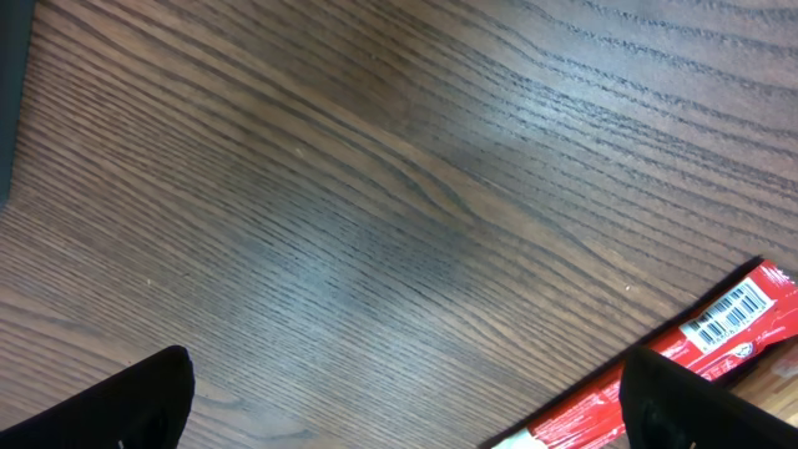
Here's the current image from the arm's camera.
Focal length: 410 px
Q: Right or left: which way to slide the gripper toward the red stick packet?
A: For the red stick packet, it's right.
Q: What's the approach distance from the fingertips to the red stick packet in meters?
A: It's 0.059 m.
